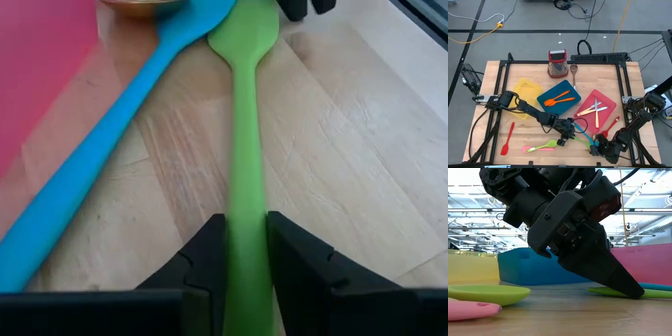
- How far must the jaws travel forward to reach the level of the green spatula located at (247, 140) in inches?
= 0.9
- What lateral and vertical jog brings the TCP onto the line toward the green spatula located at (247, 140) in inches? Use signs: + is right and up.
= 0.1, 1.0
